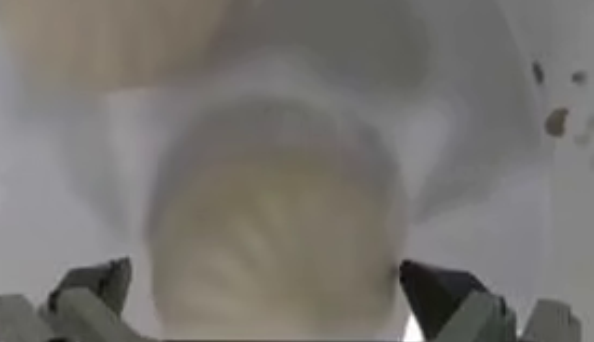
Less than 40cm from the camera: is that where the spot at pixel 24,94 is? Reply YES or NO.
YES.
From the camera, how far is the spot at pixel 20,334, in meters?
Depth: 0.155m.
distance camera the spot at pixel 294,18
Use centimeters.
Somewhere near 23.5cm.
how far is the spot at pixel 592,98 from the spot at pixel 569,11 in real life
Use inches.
1.3in or so.
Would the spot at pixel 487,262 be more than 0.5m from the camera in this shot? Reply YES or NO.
NO.
